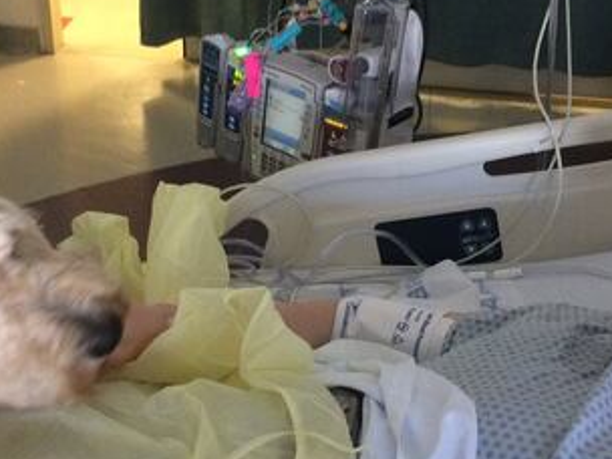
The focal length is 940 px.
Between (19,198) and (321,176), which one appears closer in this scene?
(321,176)

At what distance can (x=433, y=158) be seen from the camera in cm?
154

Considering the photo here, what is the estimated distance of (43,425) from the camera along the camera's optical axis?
3.29 ft

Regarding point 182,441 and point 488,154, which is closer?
point 182,441

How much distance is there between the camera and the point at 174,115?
3095 mm

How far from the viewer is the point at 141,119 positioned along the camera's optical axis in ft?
10.0

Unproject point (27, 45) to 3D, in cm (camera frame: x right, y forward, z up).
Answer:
(-99, 342, 65)

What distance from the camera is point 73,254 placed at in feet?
3.55

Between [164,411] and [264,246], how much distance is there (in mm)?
628

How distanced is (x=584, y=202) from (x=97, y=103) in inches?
77.8

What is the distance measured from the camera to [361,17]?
7.09ft

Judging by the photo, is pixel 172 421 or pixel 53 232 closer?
pixel 172 421

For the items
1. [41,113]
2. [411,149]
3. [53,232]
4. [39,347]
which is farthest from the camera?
[41,113]

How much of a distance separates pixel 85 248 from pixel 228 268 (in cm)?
29

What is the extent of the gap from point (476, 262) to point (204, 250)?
0.49 m

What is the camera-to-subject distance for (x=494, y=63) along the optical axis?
3082 millimetres

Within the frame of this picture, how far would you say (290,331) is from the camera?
1.16 meters

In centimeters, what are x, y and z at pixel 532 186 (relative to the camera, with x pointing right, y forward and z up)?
(38, 157, 7)

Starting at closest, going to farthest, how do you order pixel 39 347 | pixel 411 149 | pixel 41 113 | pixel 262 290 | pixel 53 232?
1. pixel 39 347
2. pixel 262 290
3. pixel 411 149
4. pixel 53 232
5. pixel 41 113

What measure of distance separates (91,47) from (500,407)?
2.82m

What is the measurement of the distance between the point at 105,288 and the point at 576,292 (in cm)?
80

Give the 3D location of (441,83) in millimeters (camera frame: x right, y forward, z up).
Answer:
(474, 3302, 506)

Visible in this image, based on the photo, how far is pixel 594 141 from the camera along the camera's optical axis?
1.51 m
